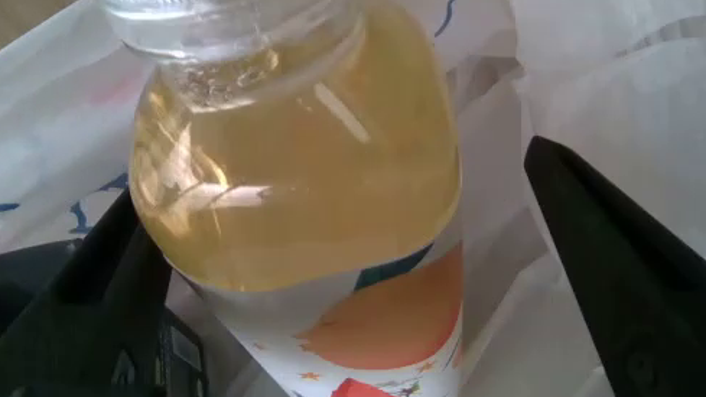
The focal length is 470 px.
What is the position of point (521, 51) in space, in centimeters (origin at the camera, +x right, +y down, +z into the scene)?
(6.9, -6.0, 19.7)

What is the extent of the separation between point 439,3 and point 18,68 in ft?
0.453

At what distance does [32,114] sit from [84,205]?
0.115 ft

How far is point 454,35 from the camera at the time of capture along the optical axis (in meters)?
0.183

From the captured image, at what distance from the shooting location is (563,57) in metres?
0.181

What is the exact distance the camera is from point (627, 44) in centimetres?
15.9

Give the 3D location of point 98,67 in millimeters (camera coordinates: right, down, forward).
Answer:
(-72, -37, 127)

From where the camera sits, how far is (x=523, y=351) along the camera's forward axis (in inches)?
6.58

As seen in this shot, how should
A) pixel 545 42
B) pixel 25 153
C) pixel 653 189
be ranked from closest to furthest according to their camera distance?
pixel 25 153 → pixel 653 189 → pixel 545 42

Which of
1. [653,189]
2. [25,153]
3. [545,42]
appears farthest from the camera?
[545,42]

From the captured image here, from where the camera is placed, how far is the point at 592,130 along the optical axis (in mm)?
170

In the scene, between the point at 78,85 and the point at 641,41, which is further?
the point at 641,41

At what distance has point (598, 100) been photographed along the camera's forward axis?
0.169 meters

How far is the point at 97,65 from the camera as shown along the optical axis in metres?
0.126

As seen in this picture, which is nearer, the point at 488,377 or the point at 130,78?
the point at 130,78

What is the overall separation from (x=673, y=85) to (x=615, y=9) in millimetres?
32

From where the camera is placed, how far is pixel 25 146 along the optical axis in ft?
0.389

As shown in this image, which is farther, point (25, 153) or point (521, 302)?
point (521, 302)

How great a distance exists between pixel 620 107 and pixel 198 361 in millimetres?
169

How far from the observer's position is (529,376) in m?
0.160

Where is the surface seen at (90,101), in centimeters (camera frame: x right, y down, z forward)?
(-7.3, -2.7, 12.5)

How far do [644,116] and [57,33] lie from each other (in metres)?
0.173
